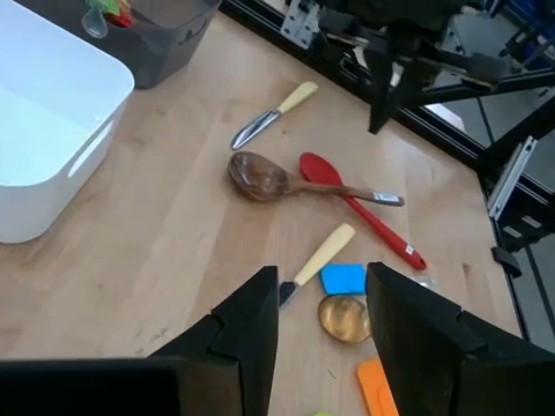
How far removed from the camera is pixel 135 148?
0.350 metres

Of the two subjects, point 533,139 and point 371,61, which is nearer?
point 371,61

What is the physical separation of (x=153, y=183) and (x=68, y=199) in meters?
0.075

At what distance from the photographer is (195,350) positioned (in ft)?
0.199

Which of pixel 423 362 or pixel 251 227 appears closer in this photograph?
pixel 423 362

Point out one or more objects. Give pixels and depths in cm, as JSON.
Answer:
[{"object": "white bins", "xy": [9, 110], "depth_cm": 30.6}]

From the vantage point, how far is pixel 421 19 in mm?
323

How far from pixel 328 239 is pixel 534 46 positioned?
221.72 inches

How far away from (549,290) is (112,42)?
285.1 centimetres

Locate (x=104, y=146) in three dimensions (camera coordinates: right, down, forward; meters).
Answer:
(-0.134, -0.048, 0.293)

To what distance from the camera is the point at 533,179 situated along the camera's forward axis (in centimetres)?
75.4

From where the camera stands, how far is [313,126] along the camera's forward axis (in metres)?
0.513

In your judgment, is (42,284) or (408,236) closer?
(42,284)

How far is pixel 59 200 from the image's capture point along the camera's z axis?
25.4 centimetres

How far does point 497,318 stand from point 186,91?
47.6 cm

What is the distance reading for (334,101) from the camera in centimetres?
57.9

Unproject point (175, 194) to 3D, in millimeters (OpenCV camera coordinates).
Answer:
(-93, -12, 342)

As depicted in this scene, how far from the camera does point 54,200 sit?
24.5cm
